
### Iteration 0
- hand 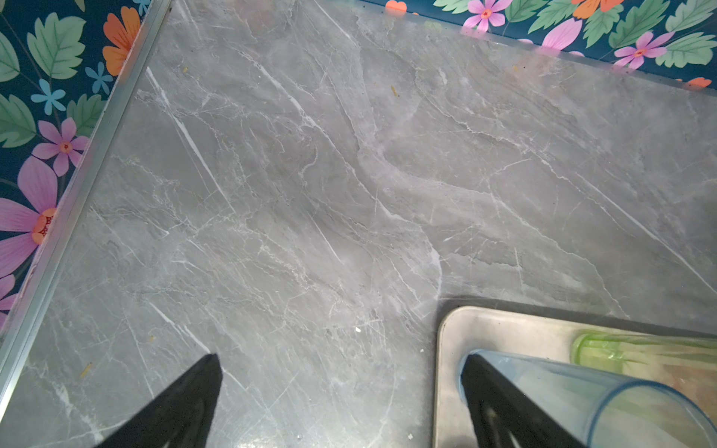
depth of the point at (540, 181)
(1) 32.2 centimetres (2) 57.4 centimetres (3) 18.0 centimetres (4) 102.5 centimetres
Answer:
(1) 32.2 centimetres
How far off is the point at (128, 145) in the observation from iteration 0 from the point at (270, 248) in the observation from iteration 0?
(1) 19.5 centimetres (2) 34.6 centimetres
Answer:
(1) 19.5 centimetres

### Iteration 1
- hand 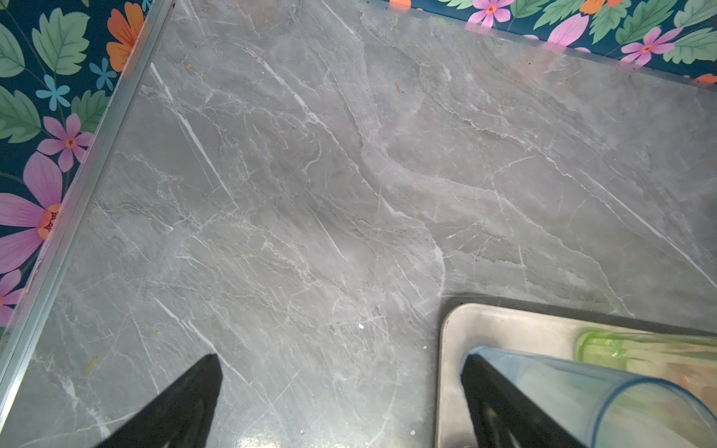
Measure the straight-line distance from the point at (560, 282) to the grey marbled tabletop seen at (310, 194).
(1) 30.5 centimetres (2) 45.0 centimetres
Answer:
(1) 30.5 centimetres
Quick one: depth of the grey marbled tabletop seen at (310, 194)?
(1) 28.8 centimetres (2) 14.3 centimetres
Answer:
(1) 28.8 centimetres
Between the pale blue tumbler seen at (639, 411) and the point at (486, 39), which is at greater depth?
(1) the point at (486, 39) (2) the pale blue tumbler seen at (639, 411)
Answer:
(1) the point at (486, 39)
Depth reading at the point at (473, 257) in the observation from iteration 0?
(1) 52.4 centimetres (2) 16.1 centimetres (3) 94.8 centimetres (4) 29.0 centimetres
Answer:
(4) 29.0 centimetres
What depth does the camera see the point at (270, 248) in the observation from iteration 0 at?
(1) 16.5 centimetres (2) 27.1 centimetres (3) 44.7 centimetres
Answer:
(2) 27.1 centimetres
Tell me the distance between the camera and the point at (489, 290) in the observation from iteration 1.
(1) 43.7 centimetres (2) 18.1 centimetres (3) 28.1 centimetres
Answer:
(3) 28.1 centimetres
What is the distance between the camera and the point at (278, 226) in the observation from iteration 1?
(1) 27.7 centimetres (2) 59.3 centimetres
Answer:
(1) 27.7 centimetres
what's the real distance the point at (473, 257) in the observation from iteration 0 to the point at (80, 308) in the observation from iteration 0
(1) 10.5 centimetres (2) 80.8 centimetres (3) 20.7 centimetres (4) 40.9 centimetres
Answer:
(4) 40.9 centimetres
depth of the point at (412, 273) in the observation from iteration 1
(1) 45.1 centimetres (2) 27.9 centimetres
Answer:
(2) 27.9 centimetres
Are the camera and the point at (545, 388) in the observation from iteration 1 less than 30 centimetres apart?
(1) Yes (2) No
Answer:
(1) Yes
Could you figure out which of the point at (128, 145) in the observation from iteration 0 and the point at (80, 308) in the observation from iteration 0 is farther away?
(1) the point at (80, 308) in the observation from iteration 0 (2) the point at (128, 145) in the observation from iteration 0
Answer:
(2) the point at (128, 145) in the observation from iteration 0
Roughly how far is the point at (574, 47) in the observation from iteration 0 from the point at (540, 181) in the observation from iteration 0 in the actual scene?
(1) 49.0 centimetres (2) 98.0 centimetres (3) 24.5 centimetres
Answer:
(3) 24.5 centimetres
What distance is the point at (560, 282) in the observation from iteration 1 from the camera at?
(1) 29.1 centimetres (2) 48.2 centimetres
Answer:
(1) 29.1 centimetres
